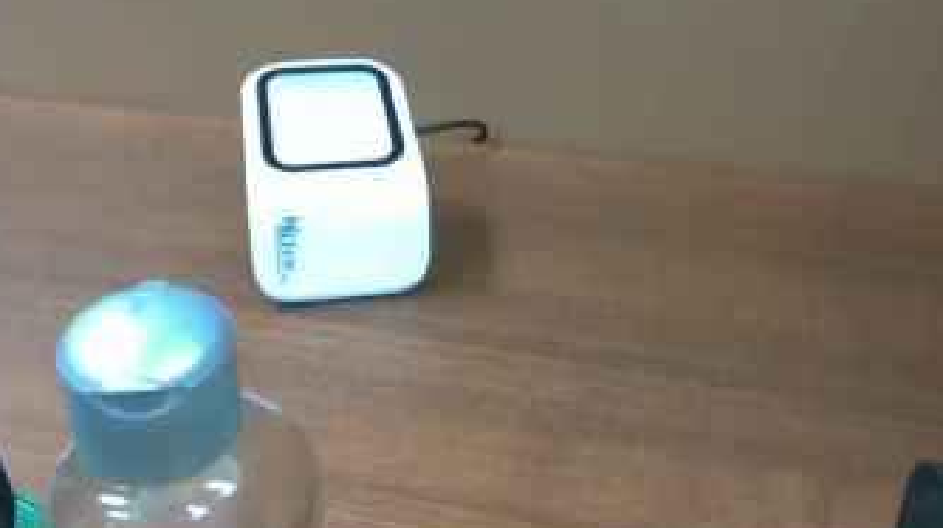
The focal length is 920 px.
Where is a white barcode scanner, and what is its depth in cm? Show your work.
Location: (334, 170)
Edges: (246, 186), (424, 172)
Span in pixels = √((424 - 246)² + (186 - 172)²) = 179 px
Actual span ≈ 9.0 cm
Depth = focal length · actual span / span in pixels = 920 · 9.0 / 179 = 46.3 cm
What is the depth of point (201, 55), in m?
0.677
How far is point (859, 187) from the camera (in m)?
0.607
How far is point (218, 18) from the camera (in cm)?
66.2
